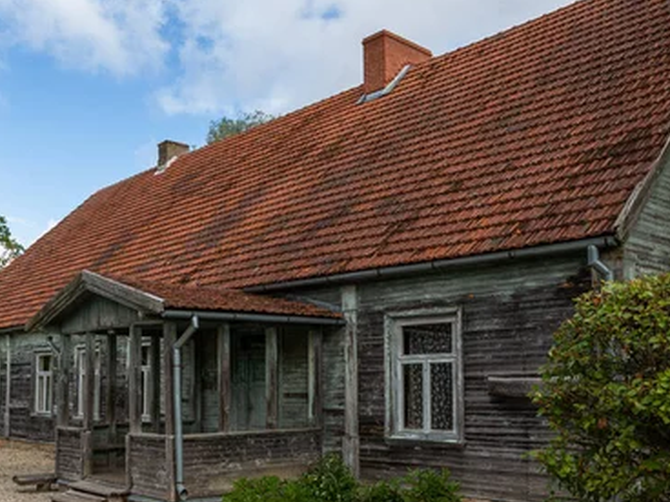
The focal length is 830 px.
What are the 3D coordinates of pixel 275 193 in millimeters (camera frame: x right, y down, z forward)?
(-1088, -1045, 15086)

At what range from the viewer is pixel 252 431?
35.6ft

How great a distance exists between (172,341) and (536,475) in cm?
458

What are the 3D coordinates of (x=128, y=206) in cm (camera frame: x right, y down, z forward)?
(-530, -115, 2084)

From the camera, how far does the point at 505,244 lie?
978cm

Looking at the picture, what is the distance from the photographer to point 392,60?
16.8 m

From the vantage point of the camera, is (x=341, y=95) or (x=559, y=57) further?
(x=341, y=95)

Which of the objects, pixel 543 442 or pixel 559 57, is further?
pixel 559 57

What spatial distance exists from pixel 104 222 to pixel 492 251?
13500 mm

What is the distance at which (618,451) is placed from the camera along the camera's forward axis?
470 cm

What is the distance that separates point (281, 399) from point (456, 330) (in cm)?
341

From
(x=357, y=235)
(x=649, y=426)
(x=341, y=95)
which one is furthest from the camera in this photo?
(x=341, y=95)

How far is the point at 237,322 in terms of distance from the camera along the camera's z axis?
11074 mm

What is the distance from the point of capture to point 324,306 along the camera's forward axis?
11.8 meters

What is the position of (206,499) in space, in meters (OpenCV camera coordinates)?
(-1.62, 3.15, 10.28)

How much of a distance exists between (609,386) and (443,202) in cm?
691

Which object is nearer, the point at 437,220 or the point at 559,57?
the point at 437,220

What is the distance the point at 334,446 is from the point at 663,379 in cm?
759

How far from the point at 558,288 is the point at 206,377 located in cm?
659

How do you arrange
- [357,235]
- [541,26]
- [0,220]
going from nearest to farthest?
[357,235] < [541,26] < [0,220]

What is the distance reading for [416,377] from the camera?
10.9 metres

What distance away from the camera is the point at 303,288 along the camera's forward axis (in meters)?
12.2

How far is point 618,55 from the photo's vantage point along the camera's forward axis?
12.3 m
